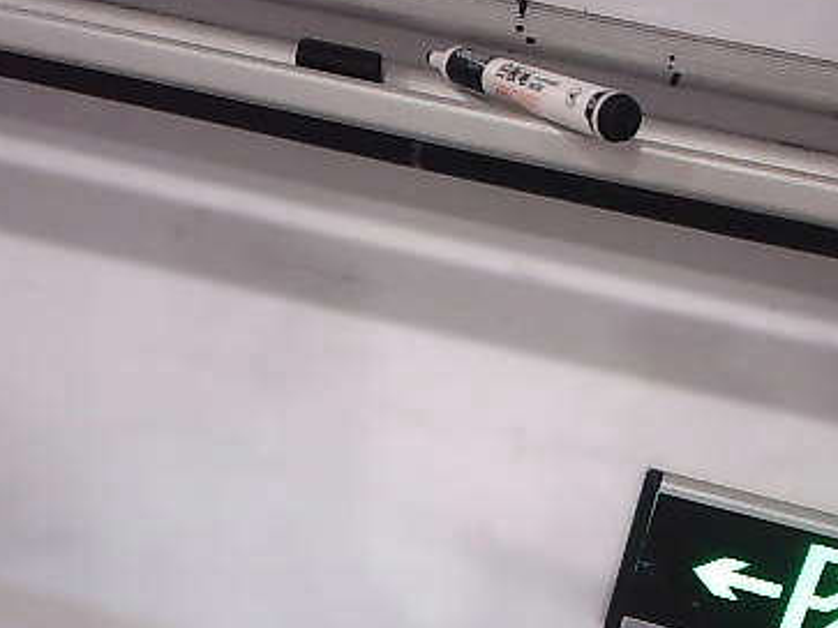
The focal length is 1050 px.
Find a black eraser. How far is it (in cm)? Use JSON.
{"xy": [315, 54], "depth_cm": 41.7}
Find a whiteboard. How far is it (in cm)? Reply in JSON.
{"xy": [213, 453], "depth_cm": 91.7}
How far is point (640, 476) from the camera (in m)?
0.863
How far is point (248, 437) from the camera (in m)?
0.905
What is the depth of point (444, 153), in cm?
42.7
